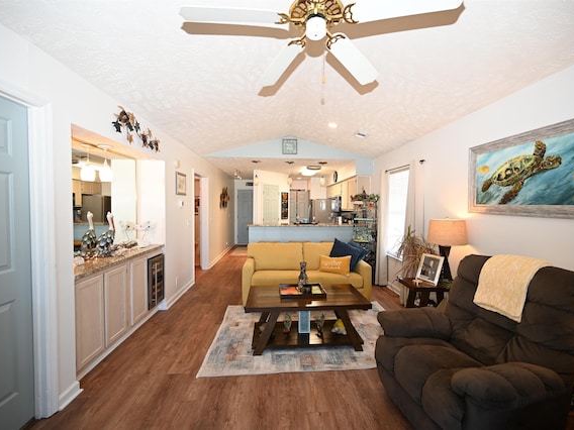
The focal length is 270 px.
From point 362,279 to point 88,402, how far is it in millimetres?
3071

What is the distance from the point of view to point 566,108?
185 centimetres

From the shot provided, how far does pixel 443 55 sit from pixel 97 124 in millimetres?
2910

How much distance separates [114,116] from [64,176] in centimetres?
92

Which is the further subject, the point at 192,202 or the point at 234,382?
the point at 192,202

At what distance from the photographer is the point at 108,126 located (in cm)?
255

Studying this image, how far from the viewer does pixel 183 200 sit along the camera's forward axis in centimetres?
443

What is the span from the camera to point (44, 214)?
1824 mm

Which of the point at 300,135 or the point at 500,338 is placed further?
the point at 300,135

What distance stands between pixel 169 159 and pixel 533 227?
420cm

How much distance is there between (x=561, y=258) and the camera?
1889mm

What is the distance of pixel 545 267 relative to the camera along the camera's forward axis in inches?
65.0

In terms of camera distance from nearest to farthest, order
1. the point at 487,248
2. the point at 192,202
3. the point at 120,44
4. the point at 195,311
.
1. the point at 120,44
2. the point at 487,248
3. the point at 195,311
4. the point at 192,202

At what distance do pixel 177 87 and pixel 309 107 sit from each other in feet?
5.55

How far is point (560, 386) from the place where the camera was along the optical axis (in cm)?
132

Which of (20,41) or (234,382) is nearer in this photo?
(20,41)

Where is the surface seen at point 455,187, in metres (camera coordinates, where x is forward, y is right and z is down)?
(3.03, 1.96, -0.32)

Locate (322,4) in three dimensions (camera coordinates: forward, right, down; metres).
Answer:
(1.18, 0.16, -0.94)

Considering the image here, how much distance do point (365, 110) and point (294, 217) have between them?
5.60 meters

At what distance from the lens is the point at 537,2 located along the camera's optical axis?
142 centimetres

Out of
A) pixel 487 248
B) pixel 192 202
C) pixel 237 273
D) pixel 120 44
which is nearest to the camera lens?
pixel 120 44

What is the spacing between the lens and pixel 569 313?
143cm

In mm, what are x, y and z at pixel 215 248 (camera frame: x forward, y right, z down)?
(6811, -1802, 861)
